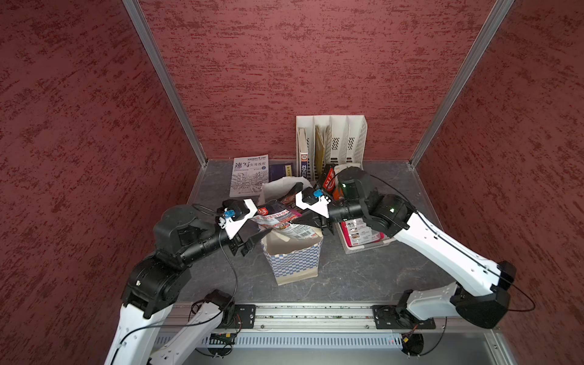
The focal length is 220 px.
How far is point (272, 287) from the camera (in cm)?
81.7
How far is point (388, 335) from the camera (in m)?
0.726
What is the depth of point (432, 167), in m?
1.115
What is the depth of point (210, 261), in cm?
87.4
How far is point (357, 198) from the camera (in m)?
0.495
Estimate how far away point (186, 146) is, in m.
1.111
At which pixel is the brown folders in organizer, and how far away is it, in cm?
(322, 142), 98.6 cm
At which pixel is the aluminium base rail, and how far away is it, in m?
(279, 318), 0.764 m
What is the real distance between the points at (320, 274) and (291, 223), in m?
0.364
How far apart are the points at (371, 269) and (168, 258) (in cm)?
72.7
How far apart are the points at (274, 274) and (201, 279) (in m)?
0.320
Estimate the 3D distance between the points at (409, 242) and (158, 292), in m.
0.471
